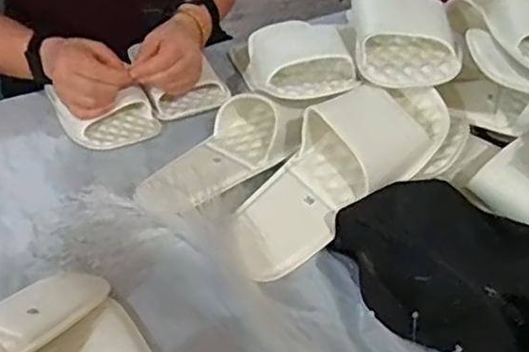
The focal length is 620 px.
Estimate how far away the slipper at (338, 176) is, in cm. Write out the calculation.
Edge pixels: (236, 247), (435, 89)
True size across the line of sight: about 24.7 cm
Apparent size = sqrt((435 - 236)^2 + (247 - 89)^2) = 254 px
Distance from the camera = focal length * true size / apparent size = 620 * 24.7 / 254 = 60.3 cm
